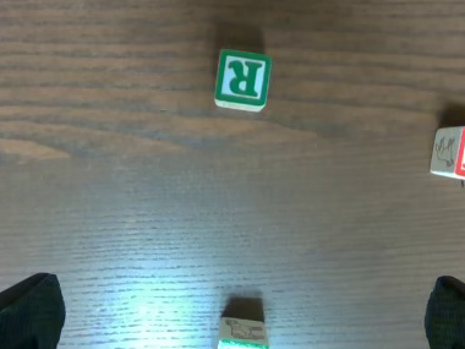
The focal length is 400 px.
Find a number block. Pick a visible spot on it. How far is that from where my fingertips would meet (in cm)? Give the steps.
Where the fingertips would meet: at (237, 295), depth ≈ 9.5 cm
Number block: at (242, 345), depth ≈ 22.8 cm
Ahead = object depth − fingertip depth = 22.8 − 9.5 = 13.3 cm
Right of the fingertips ≈ 0.2 cm
Down from the fingertips ≈ 7.6 cm
Total distance = √(ahead² + right² + down²) = √(13.3² + 0.2² + 7.6²) = 15.3 cm
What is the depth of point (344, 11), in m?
0.260
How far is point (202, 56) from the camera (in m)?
0.256
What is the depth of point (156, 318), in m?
0.257
